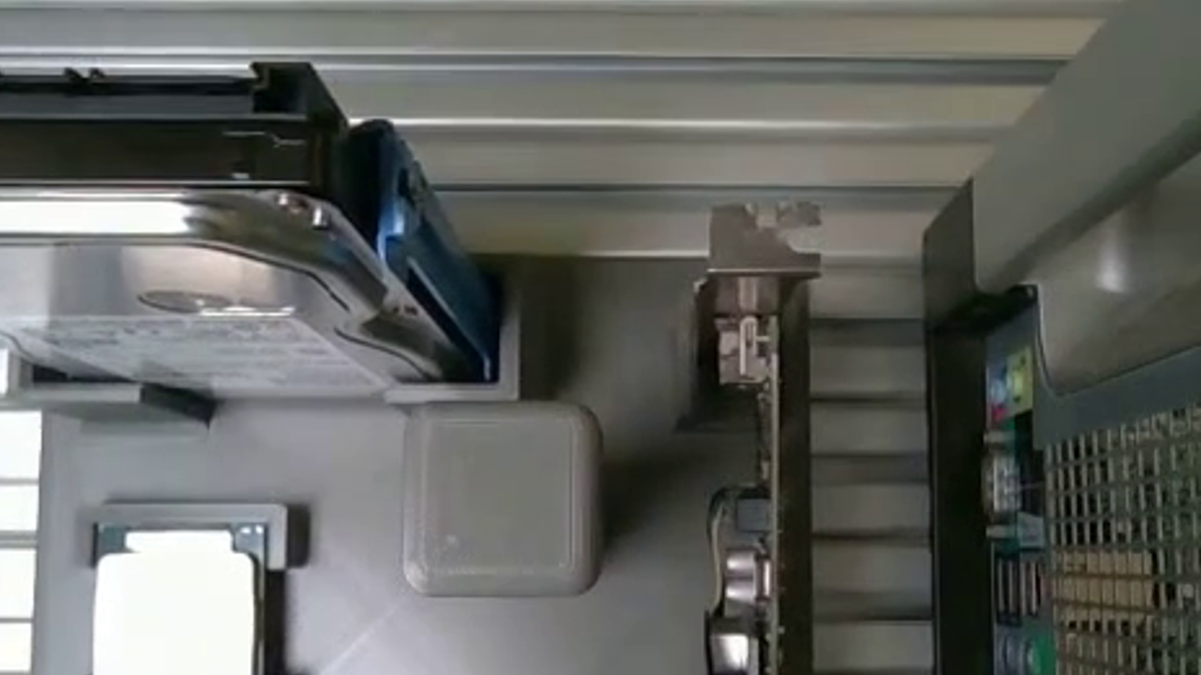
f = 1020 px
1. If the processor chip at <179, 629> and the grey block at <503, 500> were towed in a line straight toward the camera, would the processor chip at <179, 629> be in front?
no
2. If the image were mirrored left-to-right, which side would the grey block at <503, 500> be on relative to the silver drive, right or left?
left
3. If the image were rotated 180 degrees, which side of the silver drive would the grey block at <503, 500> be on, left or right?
left
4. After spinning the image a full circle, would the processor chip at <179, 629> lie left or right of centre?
left
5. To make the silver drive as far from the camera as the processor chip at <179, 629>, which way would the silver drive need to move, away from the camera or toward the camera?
away from the camera
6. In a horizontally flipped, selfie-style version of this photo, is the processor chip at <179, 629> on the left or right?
right
